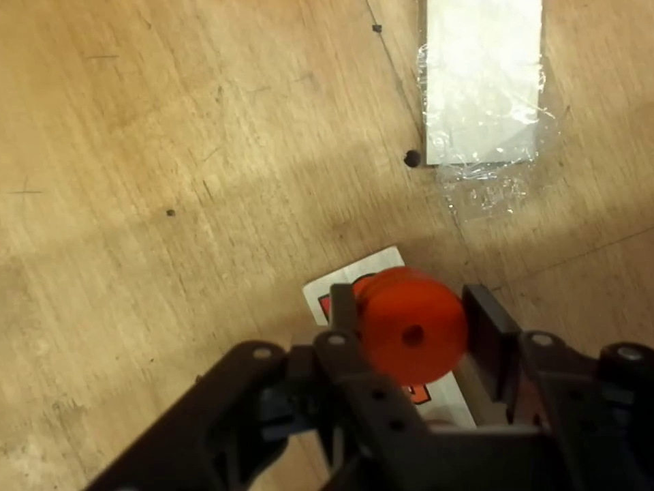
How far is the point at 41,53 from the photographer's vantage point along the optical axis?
10.64 inches

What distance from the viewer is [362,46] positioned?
26.0cm

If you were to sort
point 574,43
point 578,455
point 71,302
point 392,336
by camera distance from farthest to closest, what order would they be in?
point 71,302 > point 574,43 > point 392,336 > point 578,455

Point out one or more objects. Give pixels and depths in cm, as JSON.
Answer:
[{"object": "round red-orange block", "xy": [412, 335], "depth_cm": 16.6}]

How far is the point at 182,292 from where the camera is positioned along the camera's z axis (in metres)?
0.27

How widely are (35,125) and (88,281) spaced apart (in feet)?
0.30

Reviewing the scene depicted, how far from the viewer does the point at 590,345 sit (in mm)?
262

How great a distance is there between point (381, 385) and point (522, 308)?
18.7 centimetres

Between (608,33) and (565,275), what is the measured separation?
12.3cm

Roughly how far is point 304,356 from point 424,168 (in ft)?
0.53

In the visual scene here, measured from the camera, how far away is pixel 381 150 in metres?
0.26

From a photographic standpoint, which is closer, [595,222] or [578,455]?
[578,455]

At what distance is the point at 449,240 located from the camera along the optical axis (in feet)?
0.86

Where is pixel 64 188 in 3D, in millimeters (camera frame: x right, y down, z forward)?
(-145, -31, 274)

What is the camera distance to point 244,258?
0.887 feet

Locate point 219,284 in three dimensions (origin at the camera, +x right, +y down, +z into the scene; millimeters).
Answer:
(-59, 21, 272)

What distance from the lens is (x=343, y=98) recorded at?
0.26m

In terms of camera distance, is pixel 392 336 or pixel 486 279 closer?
pixel 392 336
